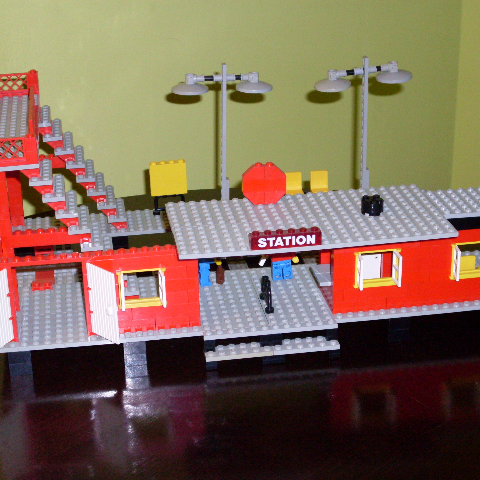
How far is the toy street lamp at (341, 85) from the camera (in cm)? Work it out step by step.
Opposite edges: (406, 70), (360, 187)
Physical size ≈ 11.0 cm
Size in pixels = √((406 - 360)² + (187 - 70)²) = 126 px
Focal length ≈ 1310 px
Depth = focal length × physical size / size in pixels = 1310 × 11.0 / 126 = 114.4 cm
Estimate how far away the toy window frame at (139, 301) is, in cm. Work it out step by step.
Opposite edges: (119, 289), (165, 289)
Physical size ≈ 3.3 cm
Size in pixels = 165 - 119 = 46 px
Depth = focal length × physical size / size in pixels = 1310 × 3.3 / 46 = 94.0 cm
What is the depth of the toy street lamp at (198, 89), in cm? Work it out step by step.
Opposite edges: (175, 85), (228, 198)
Physical size ≈ 10.9 cm
Size in pixels = √((228 - 175)² + (198 - 85)²) = 125 px
Depth = focal length × physical size / size in pixels = 1310 × 10.9 / 125 = 114.2 cm
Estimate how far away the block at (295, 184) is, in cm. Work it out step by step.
Opposite edges: (294, 171), (294, 194)
Physical size ≈ 2.1 cm
Size in pixels = 194 - 171 = 23 px
Depth = focal length × physical size / size in pixels = 1310 × 2.1 / 23 = 119.6 cm
